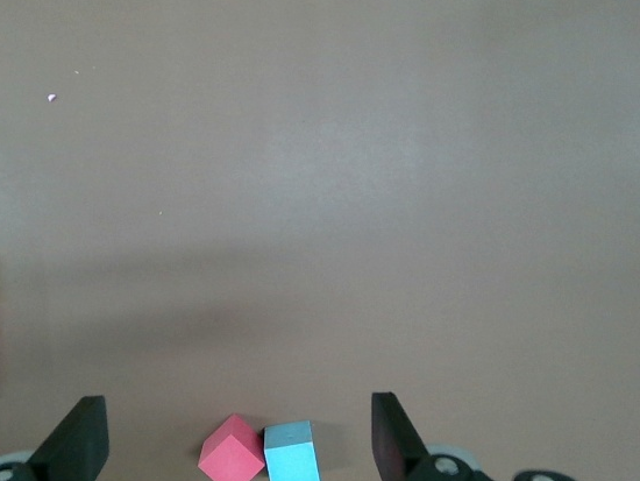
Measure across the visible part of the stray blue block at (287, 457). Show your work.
True size ≈ 6.2 cm
Opposite edges: (265, 461), (315, 452)
Size in the image = √((315 - 265)² + (461 - 452)²) = 51 px
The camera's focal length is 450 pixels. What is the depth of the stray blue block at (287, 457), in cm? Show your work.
Depth = focal length × true size / size in the image = 450 × 6.2 / 51 = 54.7 cm
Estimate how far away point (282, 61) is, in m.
0.58
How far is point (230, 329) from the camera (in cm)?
60.1
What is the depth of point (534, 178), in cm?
59.0
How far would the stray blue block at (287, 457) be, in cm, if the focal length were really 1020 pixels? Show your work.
Depth = focal length × true size / size in the image = 1020 × 6.2 / 51 = 124.0 cm
